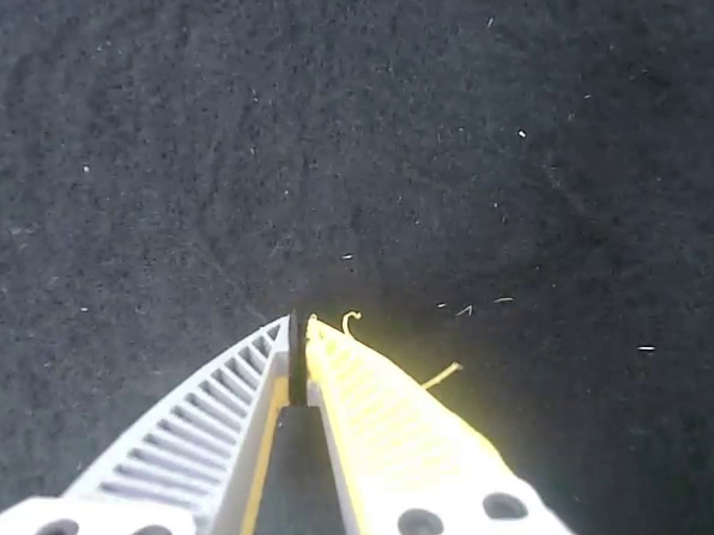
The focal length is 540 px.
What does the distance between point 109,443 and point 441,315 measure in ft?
0.276

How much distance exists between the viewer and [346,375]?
0.104 m

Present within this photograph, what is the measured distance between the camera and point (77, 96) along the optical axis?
133 mm

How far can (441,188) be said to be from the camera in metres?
0.131

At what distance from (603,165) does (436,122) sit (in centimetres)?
4.1

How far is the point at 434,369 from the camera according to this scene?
130 millimetres

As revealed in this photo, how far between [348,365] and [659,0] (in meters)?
0.118

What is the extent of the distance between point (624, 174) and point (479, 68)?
43 millimetres

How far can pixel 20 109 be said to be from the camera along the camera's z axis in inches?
5.24

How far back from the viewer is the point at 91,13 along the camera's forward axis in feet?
0.440

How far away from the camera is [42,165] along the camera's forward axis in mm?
133

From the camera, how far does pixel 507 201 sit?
13.1cm

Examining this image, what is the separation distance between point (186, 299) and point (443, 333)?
0.062 metres

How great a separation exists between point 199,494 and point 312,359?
0.128 ft

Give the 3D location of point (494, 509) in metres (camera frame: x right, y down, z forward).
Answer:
(0.019, 0.034, 0.077)

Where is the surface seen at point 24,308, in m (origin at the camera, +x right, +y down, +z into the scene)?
(-0.080, 0.010, 0.132)

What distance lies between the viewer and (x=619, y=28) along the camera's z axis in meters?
0.134

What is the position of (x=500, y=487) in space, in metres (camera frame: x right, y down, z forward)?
(0.020, 0.031, 0.078)
